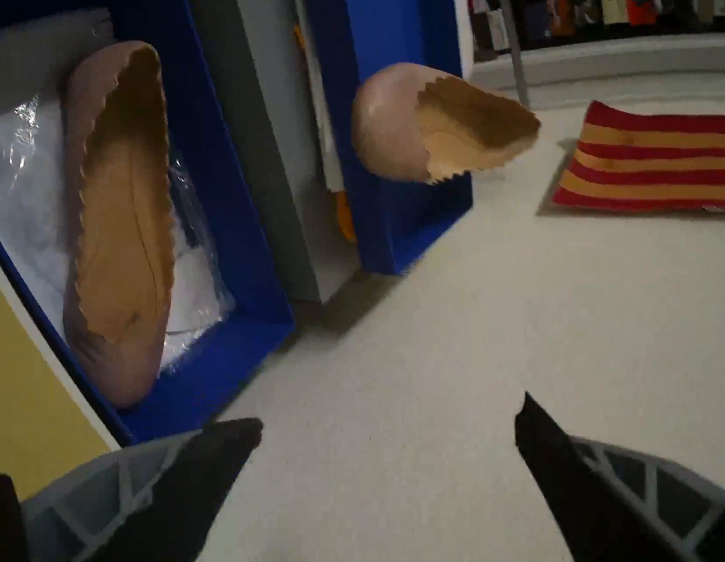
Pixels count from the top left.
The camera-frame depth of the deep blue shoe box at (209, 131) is 30 centimetres.
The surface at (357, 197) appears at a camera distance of 35 centimetres.
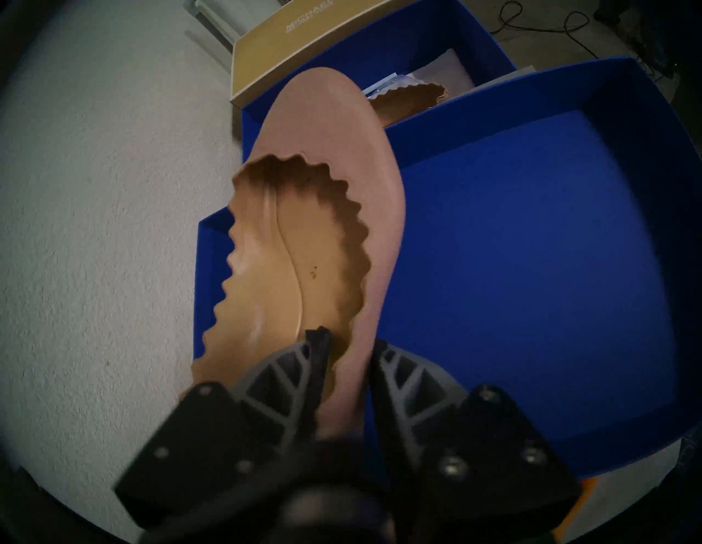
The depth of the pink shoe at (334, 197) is 13 centimetres.
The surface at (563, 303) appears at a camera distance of 11 centimetres.
